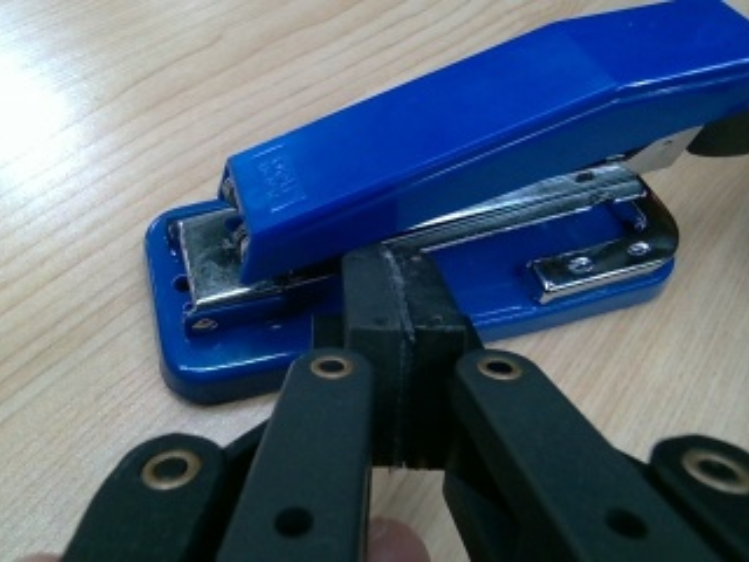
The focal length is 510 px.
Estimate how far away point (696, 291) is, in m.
0.136
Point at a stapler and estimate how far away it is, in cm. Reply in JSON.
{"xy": [478, 169], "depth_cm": 9.3}
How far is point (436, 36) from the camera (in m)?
0.199
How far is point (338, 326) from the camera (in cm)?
8.7
